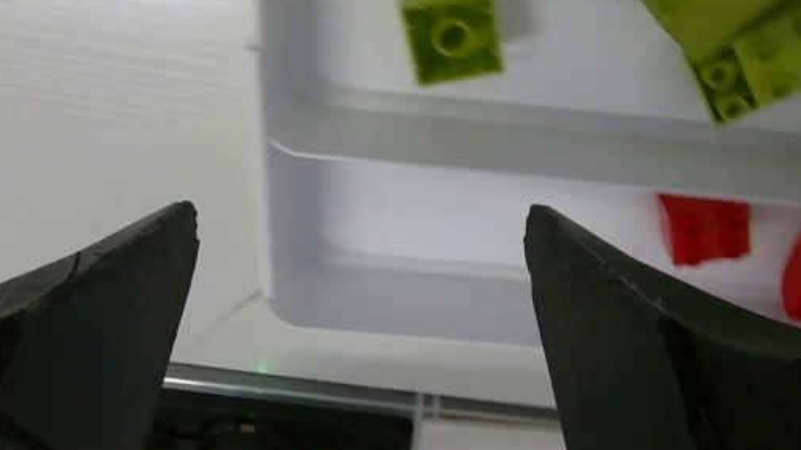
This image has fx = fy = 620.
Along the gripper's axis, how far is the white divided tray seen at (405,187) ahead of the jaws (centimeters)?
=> 8.3 centimeters
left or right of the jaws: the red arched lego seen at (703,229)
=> right
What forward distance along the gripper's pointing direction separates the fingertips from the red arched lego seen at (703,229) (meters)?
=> 0.055 meters
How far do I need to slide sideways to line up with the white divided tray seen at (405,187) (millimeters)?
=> right 16 millimeters
